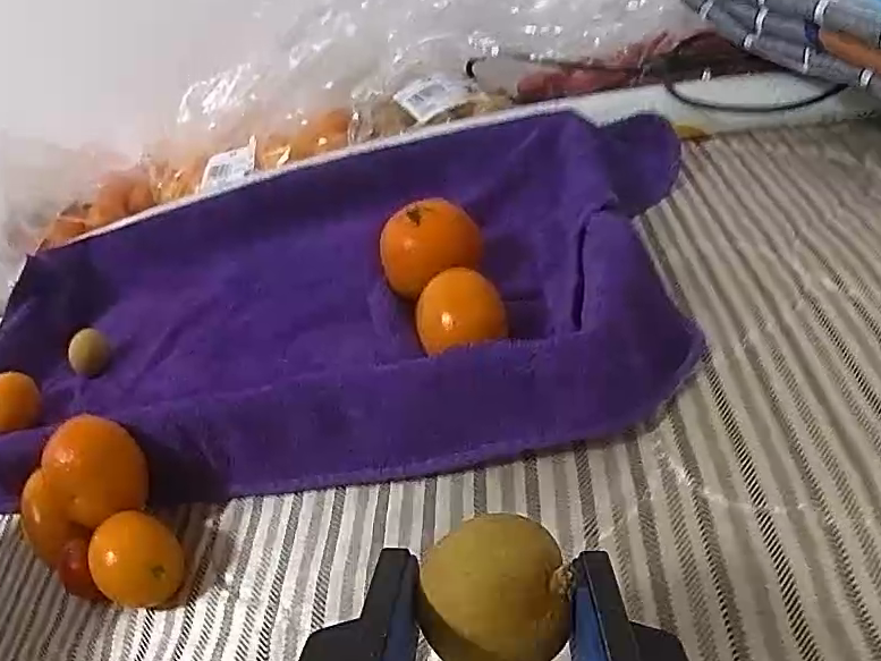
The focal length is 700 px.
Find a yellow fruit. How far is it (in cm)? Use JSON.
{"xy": [491, 595], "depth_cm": 10.1}
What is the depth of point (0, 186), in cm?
39.7
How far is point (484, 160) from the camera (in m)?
0.352
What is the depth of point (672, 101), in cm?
35.6
